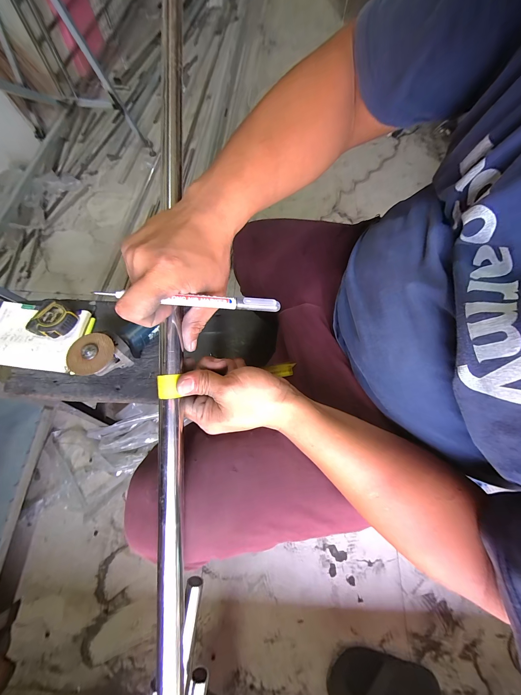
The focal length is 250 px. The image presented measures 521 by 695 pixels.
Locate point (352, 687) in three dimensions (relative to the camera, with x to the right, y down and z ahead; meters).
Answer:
(0.237, 0.872, 0.639)

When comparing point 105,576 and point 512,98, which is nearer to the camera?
point 512,98

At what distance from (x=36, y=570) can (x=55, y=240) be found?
4.168 ft

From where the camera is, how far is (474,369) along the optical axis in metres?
0.19

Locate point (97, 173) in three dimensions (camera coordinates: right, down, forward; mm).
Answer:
(-910, -975, 1391)

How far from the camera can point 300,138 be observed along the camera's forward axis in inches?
10.09

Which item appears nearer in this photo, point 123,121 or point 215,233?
point 215,233

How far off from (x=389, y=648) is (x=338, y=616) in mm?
150

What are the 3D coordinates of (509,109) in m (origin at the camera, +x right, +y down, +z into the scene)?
(0.175, -0.167, 0.175)

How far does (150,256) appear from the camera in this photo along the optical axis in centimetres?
20.1

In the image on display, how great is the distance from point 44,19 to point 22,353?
193.9cm

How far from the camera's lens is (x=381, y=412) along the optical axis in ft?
1.02

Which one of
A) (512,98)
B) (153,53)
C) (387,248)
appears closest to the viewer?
(512,98)

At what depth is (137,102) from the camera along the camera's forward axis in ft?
5.17

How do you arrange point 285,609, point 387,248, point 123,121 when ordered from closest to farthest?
point 387,248 → point 285,609 → point 123,121

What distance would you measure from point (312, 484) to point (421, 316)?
215 mm

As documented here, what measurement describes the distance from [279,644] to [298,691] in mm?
99

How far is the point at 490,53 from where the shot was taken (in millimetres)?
187

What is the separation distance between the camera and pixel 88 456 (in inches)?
33.13

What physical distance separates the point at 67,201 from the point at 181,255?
1566 mm

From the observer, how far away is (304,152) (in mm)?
268

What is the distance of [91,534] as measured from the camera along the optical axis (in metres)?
0.76

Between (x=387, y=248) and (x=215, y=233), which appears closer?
(x=215, y=233)
